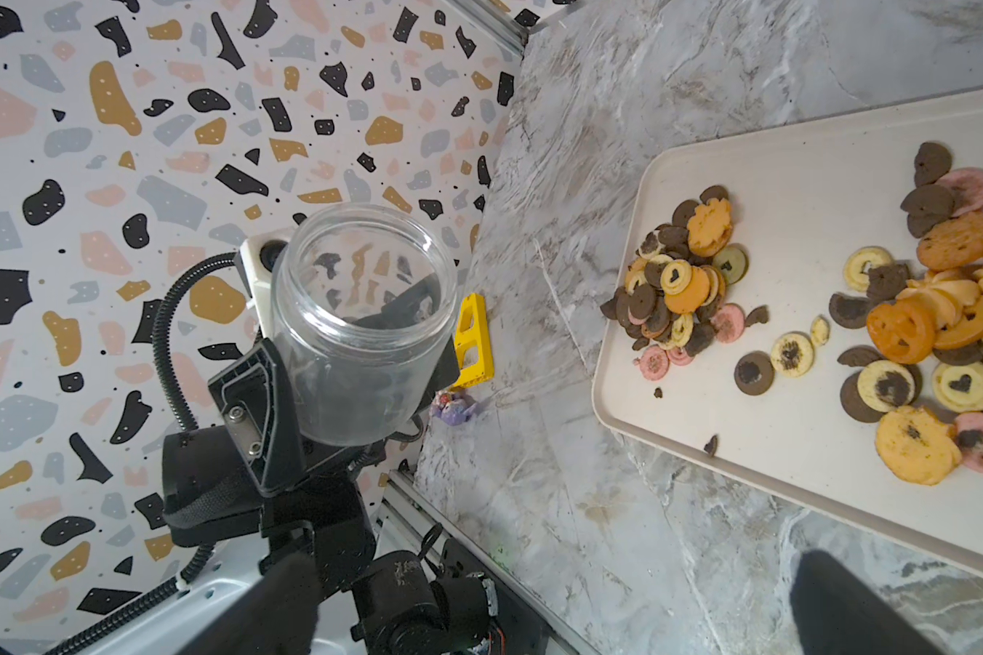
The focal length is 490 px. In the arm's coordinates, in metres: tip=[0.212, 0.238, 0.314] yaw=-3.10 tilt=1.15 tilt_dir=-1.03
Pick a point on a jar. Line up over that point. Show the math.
Jar: pixel (363, 320)
Going straight down, the gripper lands at: (948, 570)
Gap right in the picture: about -0.130 m
Gap up in the picture: about 0.094 m
Picture right, in the arm's axes = (cos(yaw), sin(yaw)) = (cos(-3.10), sin(-3.10)) = (-0.999, -0.042)
Picture up, in the arm's axes = (-sin(yaw), cos(yaw)) = (0.042, -0.999)
Move = gap right * picture right + gap up * picture up = -0.130 * (-0.999, -0.042) + 0.094 * (0.042, -0.999) = (0.134, -0.088) m
Target = tip + move = (0.212, 0.238) + (0.134, -0.088) = (0.346, 0.150) m
Length of the move = sqrt(0.134^2 + (-0.088)^2) = 0.160 m
Already lined up (within 0.02 m)? 0.160 >= 0.02, so no
